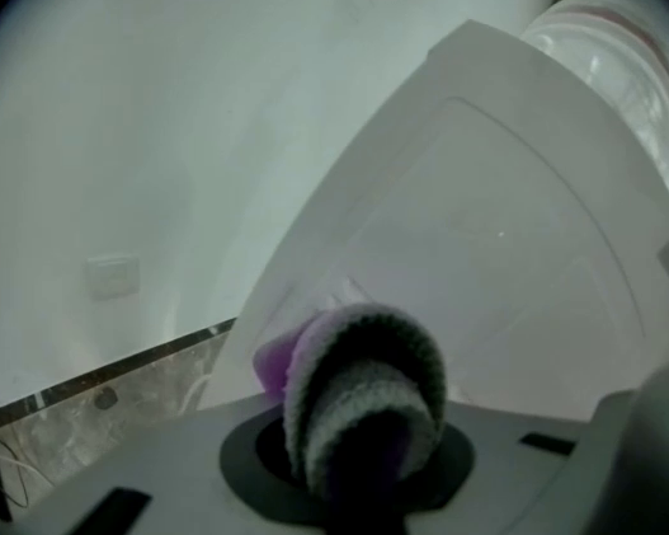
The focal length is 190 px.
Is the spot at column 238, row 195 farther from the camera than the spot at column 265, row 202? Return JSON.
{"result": false}
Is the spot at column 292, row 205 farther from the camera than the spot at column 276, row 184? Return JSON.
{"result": true}
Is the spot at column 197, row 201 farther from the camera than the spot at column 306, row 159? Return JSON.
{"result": false}
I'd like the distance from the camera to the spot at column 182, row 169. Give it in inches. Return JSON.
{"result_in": 9.1}
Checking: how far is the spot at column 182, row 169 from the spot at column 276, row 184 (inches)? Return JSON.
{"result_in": 7.7}
